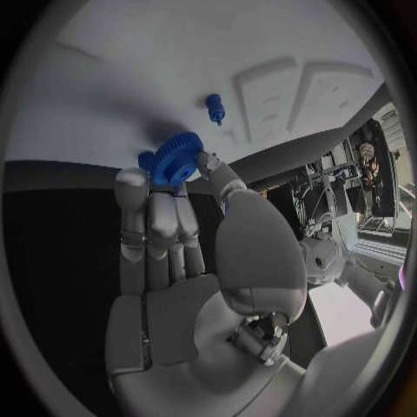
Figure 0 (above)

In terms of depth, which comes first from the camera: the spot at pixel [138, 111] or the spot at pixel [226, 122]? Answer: the spot at pixel [138, 111]
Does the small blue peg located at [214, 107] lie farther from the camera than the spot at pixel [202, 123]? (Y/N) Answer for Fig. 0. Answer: N
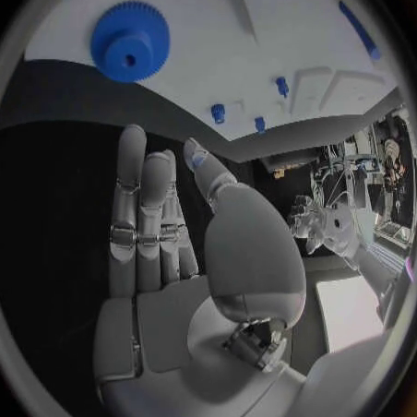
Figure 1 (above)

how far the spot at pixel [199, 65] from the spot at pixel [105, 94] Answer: 111 millimeters
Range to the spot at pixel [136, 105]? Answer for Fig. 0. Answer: 67 millimeters
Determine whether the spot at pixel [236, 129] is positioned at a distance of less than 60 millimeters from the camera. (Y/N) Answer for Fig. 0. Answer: N
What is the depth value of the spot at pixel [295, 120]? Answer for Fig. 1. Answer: 223 millimeters
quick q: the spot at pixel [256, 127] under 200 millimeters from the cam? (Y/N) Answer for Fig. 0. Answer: Y
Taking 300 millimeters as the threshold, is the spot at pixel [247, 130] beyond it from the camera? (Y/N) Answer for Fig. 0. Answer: N
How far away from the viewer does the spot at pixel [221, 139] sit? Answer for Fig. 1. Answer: 329 millimeters
